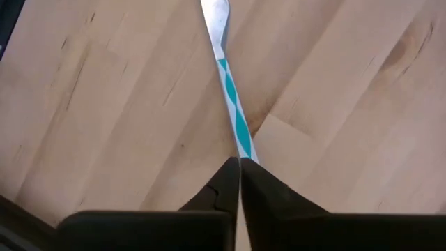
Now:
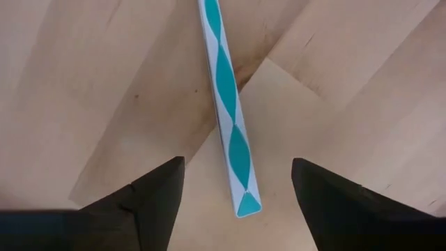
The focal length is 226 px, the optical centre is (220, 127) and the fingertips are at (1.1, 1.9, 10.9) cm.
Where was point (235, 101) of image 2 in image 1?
[250, 144]
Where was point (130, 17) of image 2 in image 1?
[180, 94]
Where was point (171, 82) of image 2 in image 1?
[206, 135]
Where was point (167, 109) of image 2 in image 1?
[203, 153]
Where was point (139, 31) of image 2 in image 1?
[185, 102]
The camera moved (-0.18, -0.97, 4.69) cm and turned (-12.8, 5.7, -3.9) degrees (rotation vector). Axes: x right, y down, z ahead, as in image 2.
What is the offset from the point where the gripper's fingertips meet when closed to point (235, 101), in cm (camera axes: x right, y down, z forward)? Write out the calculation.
Same point in image 1: (250, 144)
Lens distortion: small
With the camera's turn undone = (250, 144) rotated by (12.8, -5.7, 3.9) degrees = (228, 95)
Shift in x = 228 - 235 = -7 px, too small to triangulate
Estimated depth: about 10.3 cm
Right of the camera = (x - centre x) * depth / focal length = (235 - 220) * 10.3 / 226 = 0.7 cm
Down from the camera = (y - centre y) * depth / focal length = (101 - 127) * 10.3 / 226 = -1.2 cm
Offset = (right, down, depth) - fingertips = (0.7, -1.2, 10.3) - (1.1, 1.9, 10.9) = (-0.4, -3.1, -0.6) cm
Between the fingers? no
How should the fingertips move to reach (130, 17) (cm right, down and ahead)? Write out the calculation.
Same point in image 1: (180, 94)
Lens distortion: small
With the camera's turn undone = (180, 94) rotated by (12.8, -5.7, 3.9) degrees = (157, 35)
Shift in x = 157 - 130 = 27 px
Pixels from centre = 157 - 220 = -63 px
Depth = (focal length * move right - pixels from centre * move ahead) / shift = (226 * (-0.18) - (-63) * 4.69) / 27 = (-40.68 - (-295.47)) / 27 = 254.79 / 27 = 9.4 cm
Right of the camera = (x - centre x) * depth / focal length = (130 - 220) * 9.4 / 226 = -3.7 cm
Down from the camera = (y - centre y) * depth / focal length = (17 - 127) * 9.4 / 226 = -4.6 cm
Offset = (right, down, depth) - fingertips = (-3.7, -4.6, 9.4) - (1.1, 1.9, 10.9) = (-4.8, -6.5, -1.5) cm
Between the fingers? no
